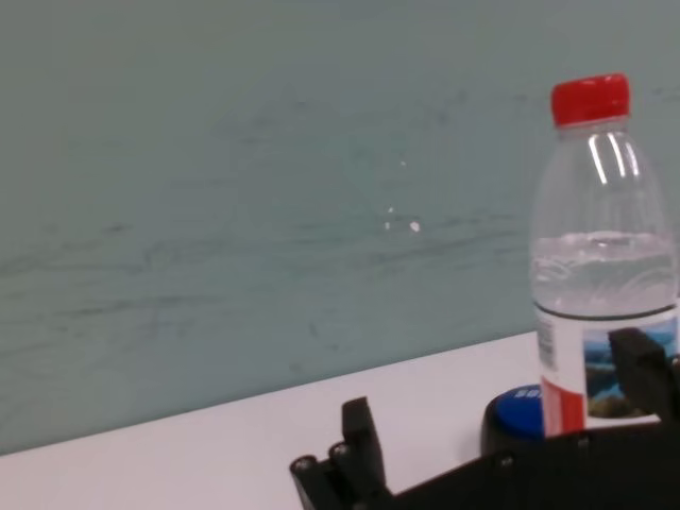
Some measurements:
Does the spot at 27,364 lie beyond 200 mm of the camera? Yes.
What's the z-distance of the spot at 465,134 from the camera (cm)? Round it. 56 cm.
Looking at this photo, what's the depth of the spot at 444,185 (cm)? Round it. 57 cm.
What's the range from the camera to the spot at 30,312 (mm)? 487 mm.
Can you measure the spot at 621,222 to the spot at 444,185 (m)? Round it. 0.30 m.
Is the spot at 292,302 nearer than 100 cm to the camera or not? Yes.
